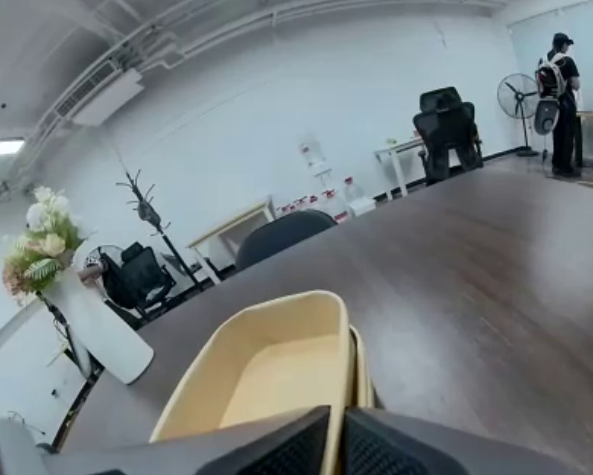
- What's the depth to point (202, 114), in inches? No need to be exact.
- 114 inches.
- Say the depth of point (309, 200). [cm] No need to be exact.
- It's roughly 298 centimetres from the lens.
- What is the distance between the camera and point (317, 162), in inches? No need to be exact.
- That's 120 inches.
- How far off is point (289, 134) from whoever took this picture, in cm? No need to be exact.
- Roughly 297 centimetres from the viewpoint.
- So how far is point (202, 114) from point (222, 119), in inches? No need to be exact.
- roughly 10 inches
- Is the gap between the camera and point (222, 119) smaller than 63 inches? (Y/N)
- N.
